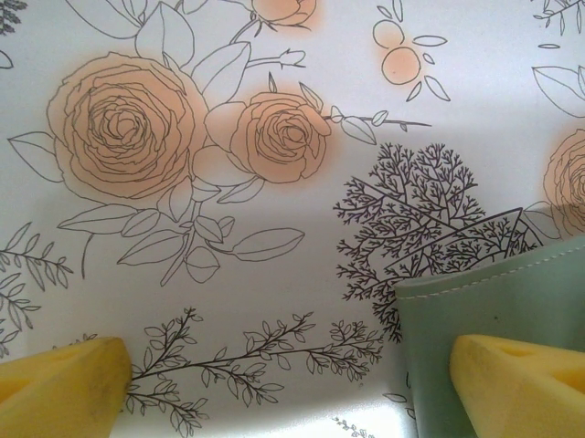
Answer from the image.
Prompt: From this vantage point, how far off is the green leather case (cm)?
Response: Its depth is about 9.6 centimetres.

